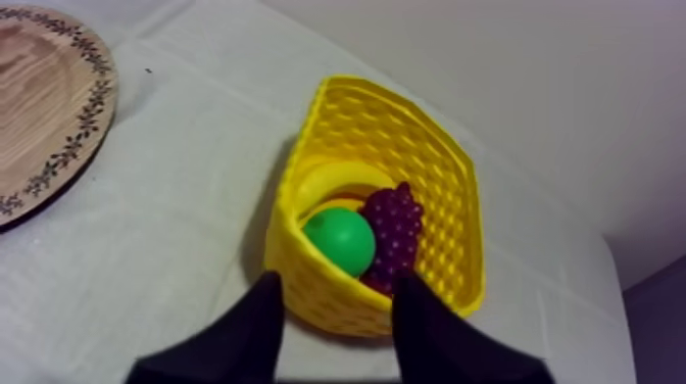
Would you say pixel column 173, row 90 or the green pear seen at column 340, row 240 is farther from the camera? Pixel column 173, row 90.
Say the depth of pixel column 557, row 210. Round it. About 66 centimetres.
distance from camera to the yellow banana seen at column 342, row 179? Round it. About 38 centimetres.
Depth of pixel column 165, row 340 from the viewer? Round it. About 25 centimetres.
